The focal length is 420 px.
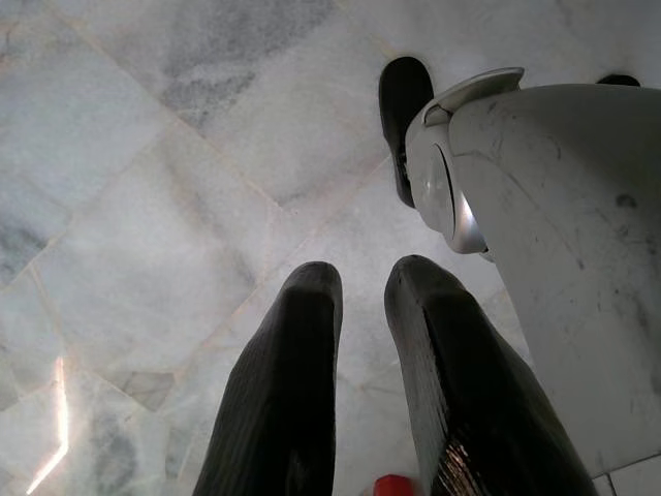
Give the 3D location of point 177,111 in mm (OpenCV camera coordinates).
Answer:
(-228, -191, 604)

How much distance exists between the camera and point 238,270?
0.678 meters

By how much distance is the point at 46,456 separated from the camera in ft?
2.731

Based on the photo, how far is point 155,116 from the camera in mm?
608

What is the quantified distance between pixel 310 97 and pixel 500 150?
480 millimetres

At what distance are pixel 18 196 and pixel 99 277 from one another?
17.2 centimetres

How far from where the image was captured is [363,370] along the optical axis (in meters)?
0.725

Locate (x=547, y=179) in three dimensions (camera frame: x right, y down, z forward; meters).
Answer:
(0.062, -0.019, 0.123)

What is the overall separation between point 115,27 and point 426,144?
52.2 centimetres

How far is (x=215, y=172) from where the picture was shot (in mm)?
629

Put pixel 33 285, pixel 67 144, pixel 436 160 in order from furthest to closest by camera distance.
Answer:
pixel 33 285 > pixel 67 144 > pixel 436 160

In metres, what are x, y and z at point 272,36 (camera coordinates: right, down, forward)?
(-0.087, -0.281, 0.572)

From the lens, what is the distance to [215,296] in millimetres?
694

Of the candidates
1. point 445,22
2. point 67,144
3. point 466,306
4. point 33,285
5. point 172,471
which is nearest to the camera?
point 466,306

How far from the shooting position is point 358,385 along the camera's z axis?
2.411 ft

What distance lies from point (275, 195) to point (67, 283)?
0.389m

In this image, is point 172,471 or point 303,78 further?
point 172,471

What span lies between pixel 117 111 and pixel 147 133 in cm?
5.1

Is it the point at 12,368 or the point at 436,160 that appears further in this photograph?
the point at 12,368

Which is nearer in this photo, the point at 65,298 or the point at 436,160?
the point at 436,160

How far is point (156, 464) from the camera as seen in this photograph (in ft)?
2.675

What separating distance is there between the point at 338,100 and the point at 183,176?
10.07 inches

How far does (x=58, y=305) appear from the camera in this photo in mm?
718
